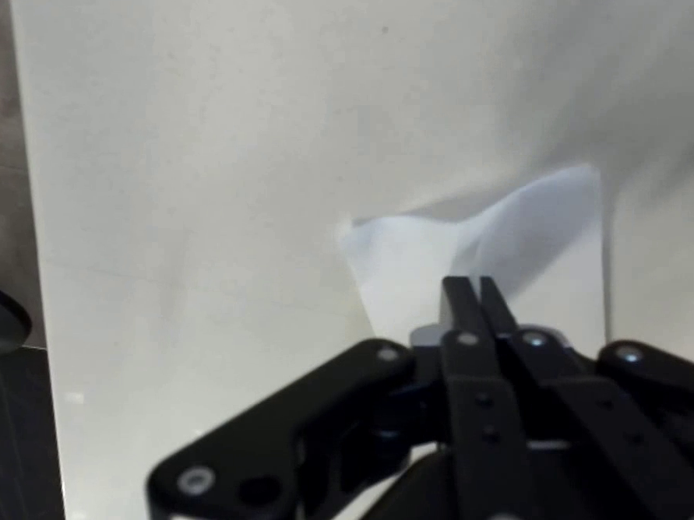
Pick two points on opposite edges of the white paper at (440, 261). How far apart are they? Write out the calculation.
True size ~ 8.6 cm
Edges: (347, 263), (603, 260)
Size in the image = sqrt((603 - 347)**2 + (263 - 260)**2) = 256 px
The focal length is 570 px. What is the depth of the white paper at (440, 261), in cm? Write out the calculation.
Distance from the camera = focal length * true size / size in the image = 570 * 8.6 / 256 = 19.1 cm
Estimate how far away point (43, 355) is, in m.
1.906
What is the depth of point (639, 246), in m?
0.188
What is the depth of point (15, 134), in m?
1.234
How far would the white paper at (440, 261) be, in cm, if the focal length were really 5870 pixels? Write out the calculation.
Distance from the camera = focal length * true size / size in the image = 5870 * 8.6 / 256 = 197.2 cm
